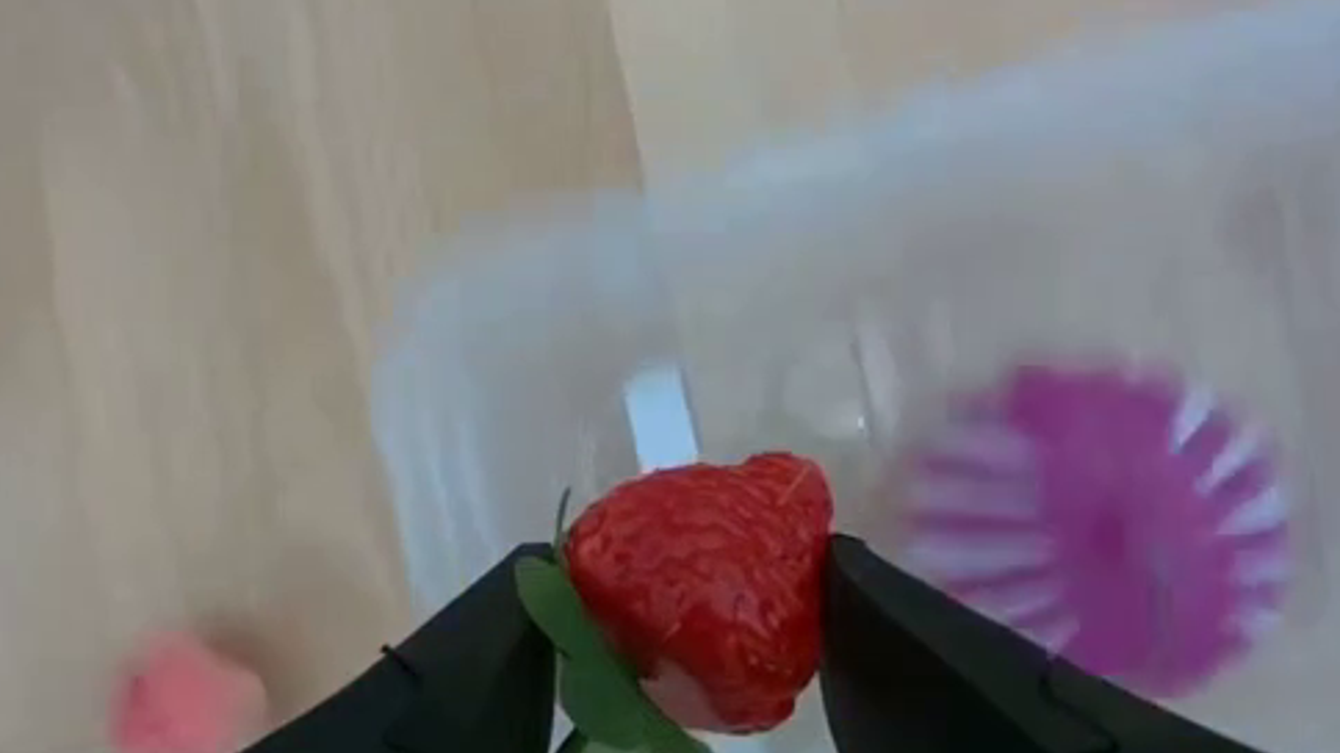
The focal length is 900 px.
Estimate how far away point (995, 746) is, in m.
0.06
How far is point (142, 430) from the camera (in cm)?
20.3
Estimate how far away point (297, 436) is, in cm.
19.8
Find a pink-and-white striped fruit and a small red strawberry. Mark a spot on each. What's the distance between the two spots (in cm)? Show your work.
Pink-and-white striped fruit: at (1094, 491), depth: about 13.1 cm
Small red strawberry: at (699, 541), depth: about 9.5 cm
Gap in the image plane: about 6.3 cm
Depth gap = 13.1 - 9.5 = 3.6 cm
Total distance = sqrt(gap in the image plane^2 + depth gap^2) = sqrt(6.3^2 + 3.6^2) = 7.3 cm
